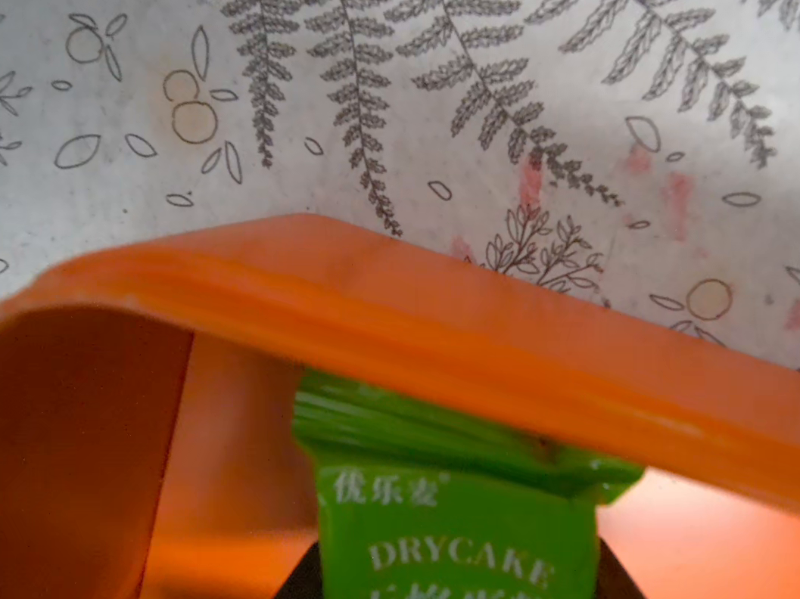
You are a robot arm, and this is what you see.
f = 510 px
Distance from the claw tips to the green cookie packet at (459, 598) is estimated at 0.03 meters.
